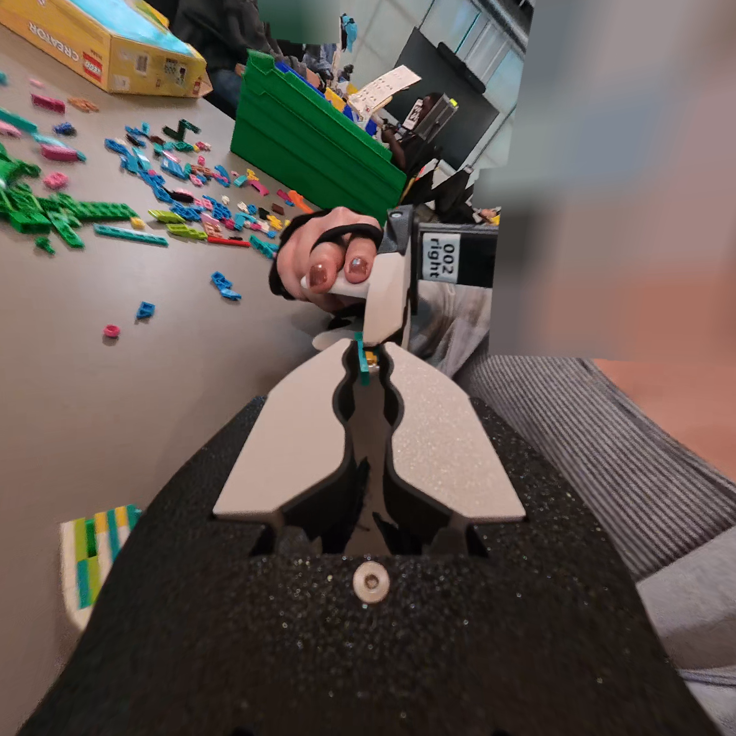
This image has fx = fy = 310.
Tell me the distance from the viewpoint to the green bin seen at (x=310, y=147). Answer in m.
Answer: Approx. 0.50m.
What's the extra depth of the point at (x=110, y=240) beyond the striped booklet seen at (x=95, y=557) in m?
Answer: Approx. 0.12m.
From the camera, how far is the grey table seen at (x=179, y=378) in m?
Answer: Approx. 0.20m.
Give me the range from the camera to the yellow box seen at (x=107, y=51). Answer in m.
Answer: Approx. 0.37m.
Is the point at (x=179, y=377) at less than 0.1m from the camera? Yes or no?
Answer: No.
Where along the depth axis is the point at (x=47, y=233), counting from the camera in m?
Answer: Approx. 0.21m.
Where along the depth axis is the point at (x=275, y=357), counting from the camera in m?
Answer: Approx. 0.26m.
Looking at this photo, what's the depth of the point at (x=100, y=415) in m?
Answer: Approx. 0.16m.
